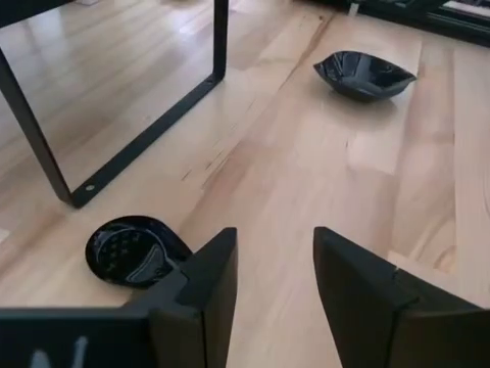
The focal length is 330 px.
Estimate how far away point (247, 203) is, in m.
0.251
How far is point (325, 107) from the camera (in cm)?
34.6
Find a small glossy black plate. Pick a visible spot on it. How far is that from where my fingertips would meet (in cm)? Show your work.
Where the fingertips would meet: at (278, 245), depth ≈ 11.0 cm
Small glossy black plate: at (363, 77), depth ≈ 36.0 cm
Forward = object depth - fingertip depth = 36.0 - 11.0 = 25.0 cm
Right of the fingertips ≈ 11.7 cm
Down from the fingertips ≈ -14.0 cm
Total distance = sqrt(forward^2 + right^2 + down^2) = sqrt(25.0^2 + 11.7^2 + (-14.0)^2) = 30.9 cm
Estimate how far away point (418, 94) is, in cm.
38.5
